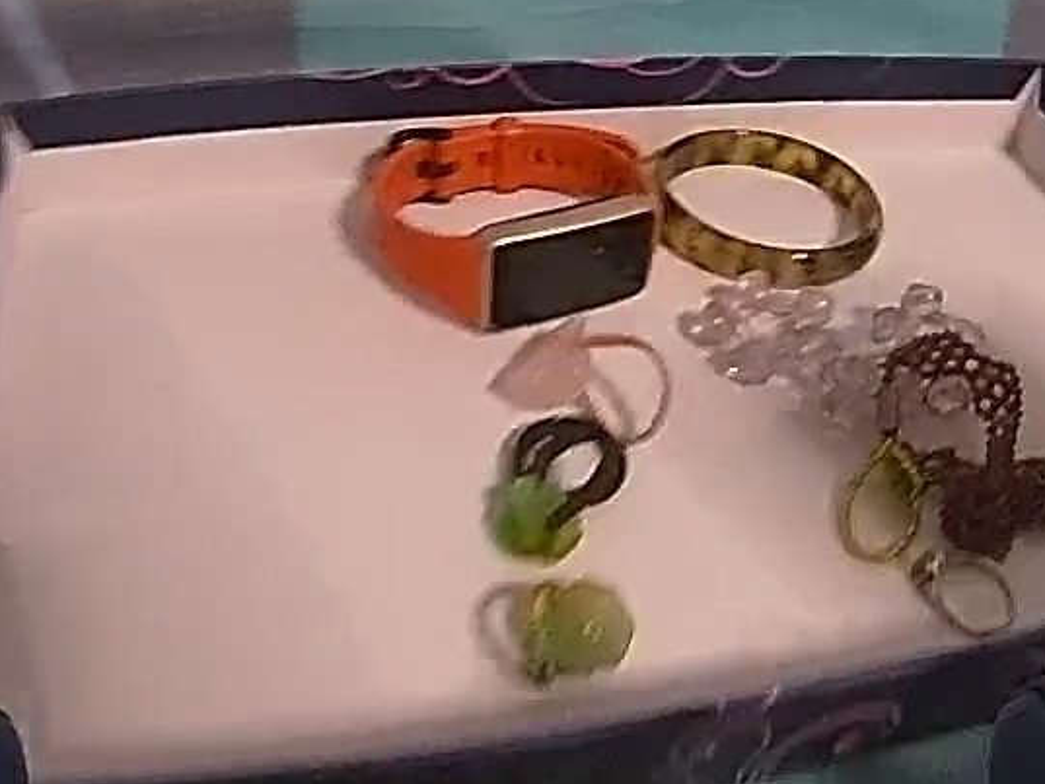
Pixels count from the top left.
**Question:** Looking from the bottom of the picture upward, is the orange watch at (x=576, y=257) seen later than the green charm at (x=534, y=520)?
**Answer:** yes

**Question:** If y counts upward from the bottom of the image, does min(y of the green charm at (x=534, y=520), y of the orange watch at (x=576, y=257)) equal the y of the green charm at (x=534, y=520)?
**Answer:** yes

